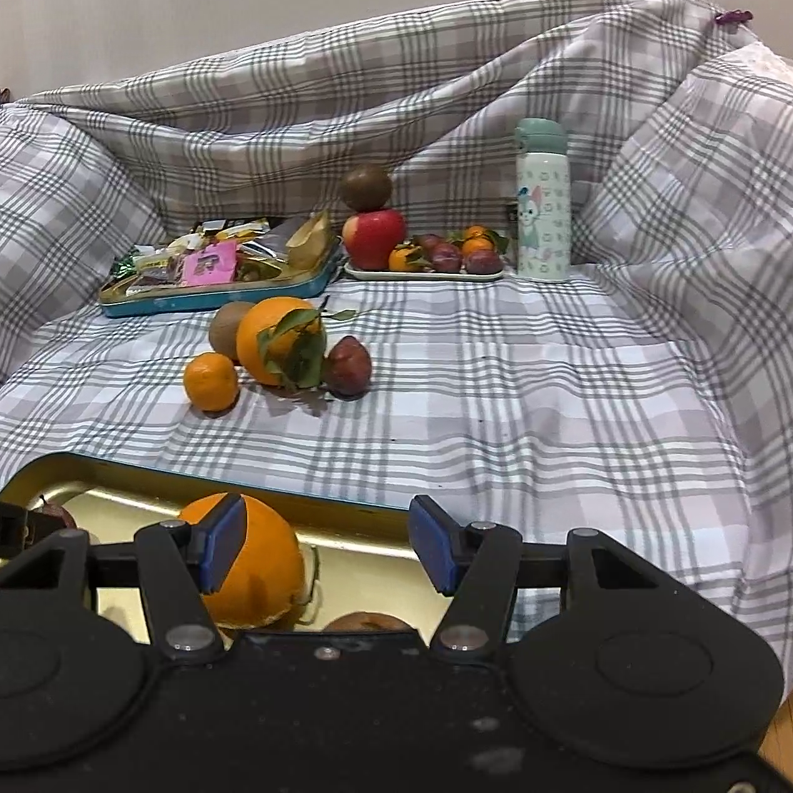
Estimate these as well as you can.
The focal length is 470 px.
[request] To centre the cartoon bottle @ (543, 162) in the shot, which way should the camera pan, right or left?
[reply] right
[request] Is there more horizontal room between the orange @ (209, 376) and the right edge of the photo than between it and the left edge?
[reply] yes
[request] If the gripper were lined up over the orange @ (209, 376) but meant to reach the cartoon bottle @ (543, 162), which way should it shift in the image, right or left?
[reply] right
